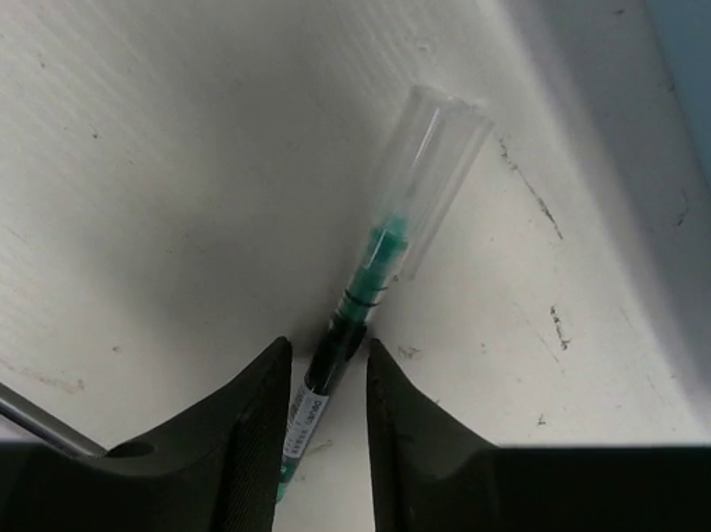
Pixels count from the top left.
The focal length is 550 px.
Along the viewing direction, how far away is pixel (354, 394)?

I'd estimate 159 mm.

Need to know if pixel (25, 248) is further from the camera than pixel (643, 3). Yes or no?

yes

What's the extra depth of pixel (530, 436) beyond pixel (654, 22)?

About 69 mm further away.

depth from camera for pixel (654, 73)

That's 105 mm.

